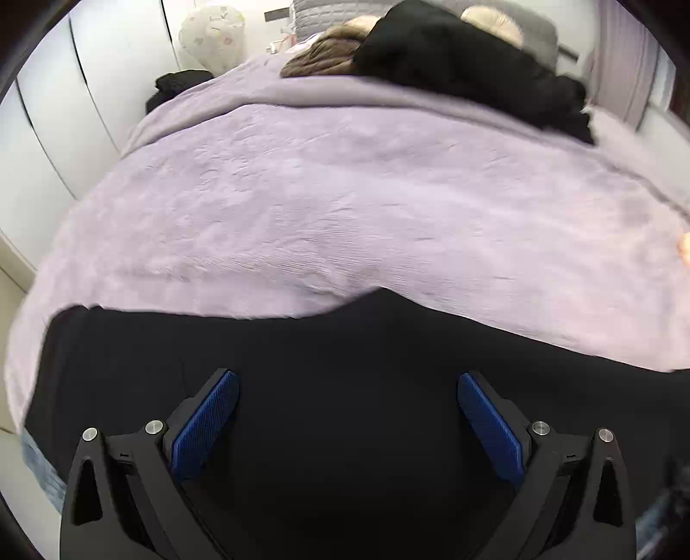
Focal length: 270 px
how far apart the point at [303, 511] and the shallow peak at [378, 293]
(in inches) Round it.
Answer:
about 4 in
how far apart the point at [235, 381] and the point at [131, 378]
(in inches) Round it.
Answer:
about 3 in
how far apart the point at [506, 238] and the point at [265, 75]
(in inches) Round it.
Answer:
about 21 in
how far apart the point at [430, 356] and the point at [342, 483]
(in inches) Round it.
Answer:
about 3 in
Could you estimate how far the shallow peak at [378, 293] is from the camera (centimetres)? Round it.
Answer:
about 13 cm
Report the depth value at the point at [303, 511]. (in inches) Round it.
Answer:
about 3 in
